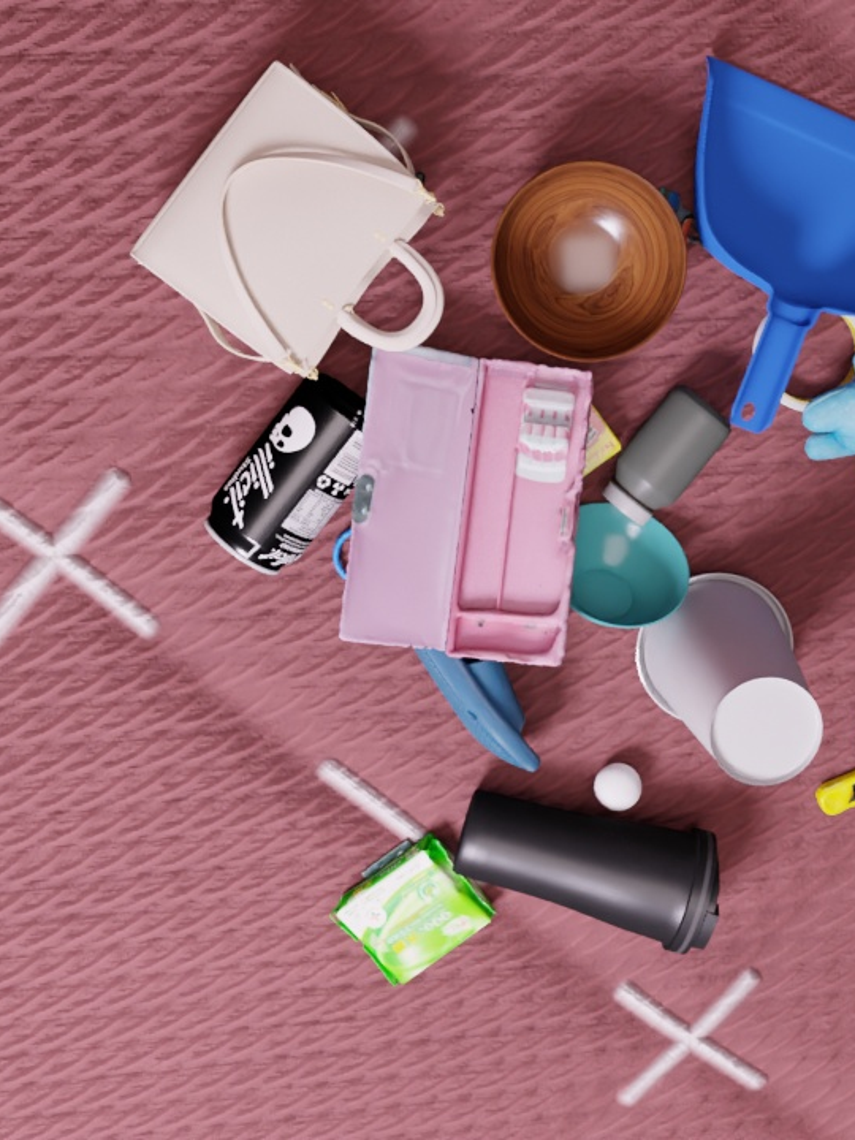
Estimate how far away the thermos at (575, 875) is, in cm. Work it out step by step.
Edges: (456, 850), (718, 897)
Real span across the line of sight ~ 22.5 cm
Span in the image = sqrt((718 - 456)**2 + (897 - 850)**2) = 266 px
Focal length ~ 1450 px
Depth = focal length * real span / span in the image = 1450 * 22.5 / 266 = 122.7 cm
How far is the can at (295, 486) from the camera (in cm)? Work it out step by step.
Edges: (357, 394), (234, 557)
Real span across the line of sight ~ 15.8 cm
Span in the image = sqrt((357 - 234)**2 + (557 - 394)**2) = 204 px
Depth = focal length * real span / span in the image = 1450 * 15.8 / 204 = 112.3 cm
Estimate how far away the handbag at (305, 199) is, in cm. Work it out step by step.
Edges: (197, 159), (429, 335)
Real span across the line of sight ~ 21.2 cm
Span in the image = sqrt((429 - 197)**2 + (335 - 159)**2) = 291 px
Depth = focal length * real span / span in the image = 1450 * 21.2 / 291 = 105.6 cm
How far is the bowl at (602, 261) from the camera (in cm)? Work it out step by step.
Edges: (590, 160), (590, 363)
Real span across the line of sight ~ 15.5 cm
Span in the image = 363 - 160 = 203 px
Depth = focal length * real span / span in the image = 1450 * 15.5 / 203 = 110.7 cm
